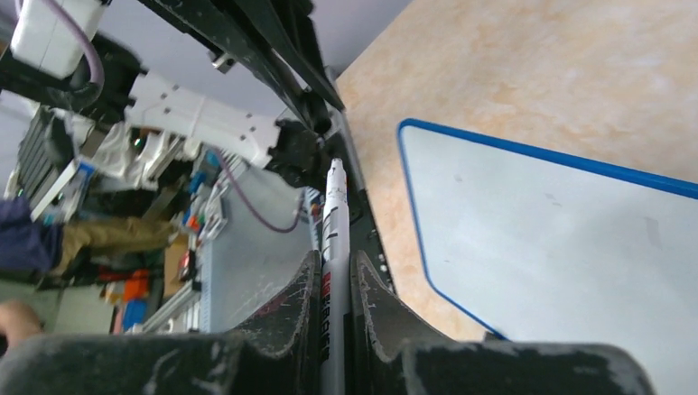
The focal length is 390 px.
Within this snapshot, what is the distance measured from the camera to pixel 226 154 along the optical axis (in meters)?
1.09

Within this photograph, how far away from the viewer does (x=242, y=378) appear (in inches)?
1.23

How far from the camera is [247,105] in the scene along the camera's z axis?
0.89m

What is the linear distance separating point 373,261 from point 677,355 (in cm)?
37.3

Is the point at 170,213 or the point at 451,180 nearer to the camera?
the point at 451,180

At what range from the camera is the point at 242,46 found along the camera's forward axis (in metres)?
0.21

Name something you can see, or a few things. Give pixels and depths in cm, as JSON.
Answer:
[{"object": "board", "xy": [581, 247], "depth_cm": 24.3}, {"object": "white marker", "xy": [332, 222], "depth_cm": 14.6}]

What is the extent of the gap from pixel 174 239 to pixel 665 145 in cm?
305.8

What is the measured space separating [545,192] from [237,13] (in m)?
0.21

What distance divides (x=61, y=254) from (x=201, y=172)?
235.1 cm

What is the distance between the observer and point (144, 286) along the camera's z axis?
3309mm

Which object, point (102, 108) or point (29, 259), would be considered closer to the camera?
point (102, 108)

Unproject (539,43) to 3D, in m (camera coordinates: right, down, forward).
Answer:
(0.238, -0.192, 0.487)

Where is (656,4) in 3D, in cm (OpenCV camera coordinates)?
(31.7, -19.9, 40.1)

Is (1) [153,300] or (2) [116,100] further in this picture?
(1) [153,300]

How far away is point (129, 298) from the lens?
10.938 feet

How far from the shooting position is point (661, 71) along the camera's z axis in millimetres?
375

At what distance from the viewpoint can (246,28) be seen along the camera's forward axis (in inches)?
8.23
